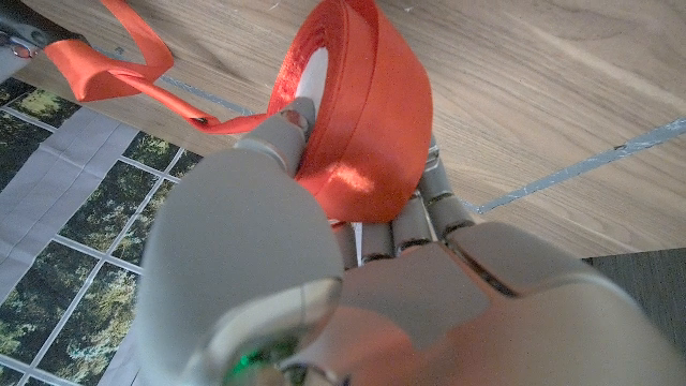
* **range to point (353, 55):** 95 millimetres
* **farther-by point (124, 325) vs point (569, 233):** 95 millimetres
* **measured depth of point (611, 174):** 264 millimetres
* **camera depth of point (241, 102):** 375 millimetres
* **far object point (100, 129) vs point (528, 46):** point (100, 129)
* **distance from point (611, 174) to point (241, 102):** 481 millimetres
* **point (100, 129) → point (528, 46) length:** 859 millimetres
